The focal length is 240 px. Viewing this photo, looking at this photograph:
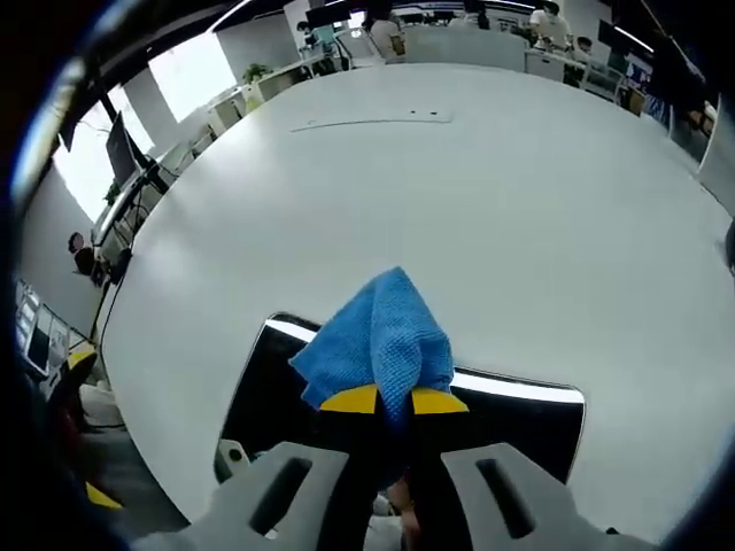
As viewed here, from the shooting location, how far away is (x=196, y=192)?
367 mm

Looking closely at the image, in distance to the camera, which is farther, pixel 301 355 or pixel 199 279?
pixel 199 279

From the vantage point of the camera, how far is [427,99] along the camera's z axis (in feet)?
1.21

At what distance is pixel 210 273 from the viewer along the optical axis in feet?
0.74

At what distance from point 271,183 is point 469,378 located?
1.057 feet

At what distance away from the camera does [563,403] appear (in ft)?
0.33

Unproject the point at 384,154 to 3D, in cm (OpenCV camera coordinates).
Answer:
(0.5, -15.5, 27.1)

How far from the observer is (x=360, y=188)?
24.0cm

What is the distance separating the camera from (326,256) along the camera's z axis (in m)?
0.20

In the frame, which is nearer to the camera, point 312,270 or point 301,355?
point 301,355

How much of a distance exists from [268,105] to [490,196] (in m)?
0.93

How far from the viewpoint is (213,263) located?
0.23m

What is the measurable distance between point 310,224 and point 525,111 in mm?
435

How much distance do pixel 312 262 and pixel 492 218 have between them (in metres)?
0.16

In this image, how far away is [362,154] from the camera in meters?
0.28

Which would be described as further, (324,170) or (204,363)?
(324,170)

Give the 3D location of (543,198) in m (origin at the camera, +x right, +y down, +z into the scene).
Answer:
(0.164, -0.082, 0.193)

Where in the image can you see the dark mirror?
[528, 406]
